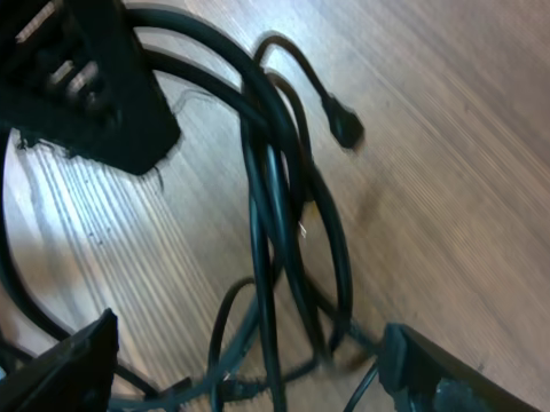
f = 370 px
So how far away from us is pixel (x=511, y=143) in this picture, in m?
It's about 0.302 m away.
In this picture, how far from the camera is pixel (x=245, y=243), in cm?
The depth is 33.5 cm.
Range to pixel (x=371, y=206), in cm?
The depth is 31.7 cm.
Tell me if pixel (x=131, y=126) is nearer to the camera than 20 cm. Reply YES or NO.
YES
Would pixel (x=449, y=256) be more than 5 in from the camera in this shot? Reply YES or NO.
YES
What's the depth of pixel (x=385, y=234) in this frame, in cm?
It's about 31.2 cm away.
